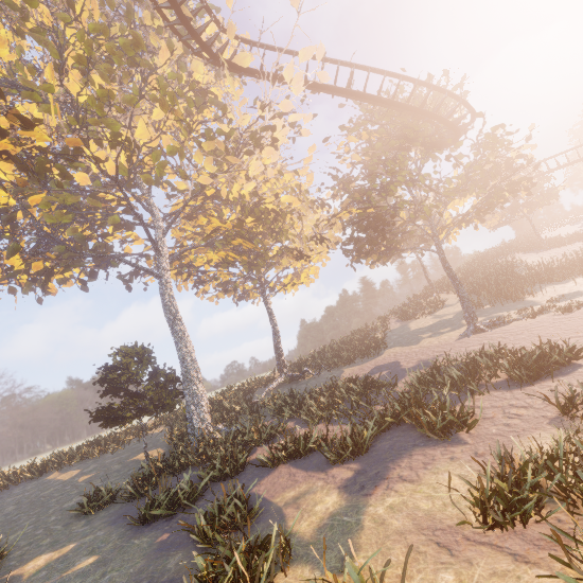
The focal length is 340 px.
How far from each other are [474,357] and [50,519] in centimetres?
2075

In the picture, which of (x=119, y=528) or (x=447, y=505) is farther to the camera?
(x=119, y=528)

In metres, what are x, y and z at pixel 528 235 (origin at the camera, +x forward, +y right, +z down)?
(47.80, 33.55, -7.94)

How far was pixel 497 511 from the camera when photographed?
654cm

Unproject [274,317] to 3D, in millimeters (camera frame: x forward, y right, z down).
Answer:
(30407, -1564, 2285)

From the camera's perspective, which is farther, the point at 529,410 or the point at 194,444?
the point at 194,444

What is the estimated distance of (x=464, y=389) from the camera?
46.4 ft

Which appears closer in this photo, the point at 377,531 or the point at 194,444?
the point at 377,531

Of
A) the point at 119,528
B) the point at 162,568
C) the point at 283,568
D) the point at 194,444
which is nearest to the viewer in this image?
the point at 283,568

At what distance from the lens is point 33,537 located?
13605 mm

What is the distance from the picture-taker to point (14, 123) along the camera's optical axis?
1544 cm

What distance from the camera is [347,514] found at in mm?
8417

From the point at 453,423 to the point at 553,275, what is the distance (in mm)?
26781

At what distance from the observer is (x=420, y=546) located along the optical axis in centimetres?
675

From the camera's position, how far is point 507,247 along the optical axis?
46155 mm

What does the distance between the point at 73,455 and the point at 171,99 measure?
23.8 meters

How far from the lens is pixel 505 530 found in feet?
21.4

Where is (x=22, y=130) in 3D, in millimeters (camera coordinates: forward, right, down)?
(15362, -12235, -7331)

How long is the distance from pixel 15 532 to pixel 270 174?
23.6 m

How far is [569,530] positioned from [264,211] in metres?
23.4

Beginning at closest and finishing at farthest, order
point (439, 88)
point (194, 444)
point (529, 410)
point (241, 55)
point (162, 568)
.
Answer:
point (162, 568) → point (529, 410) → point (194, 444) → point (241, 55) → point (439, 88)

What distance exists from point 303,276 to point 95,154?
67.0 ft

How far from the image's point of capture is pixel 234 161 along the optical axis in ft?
66.9
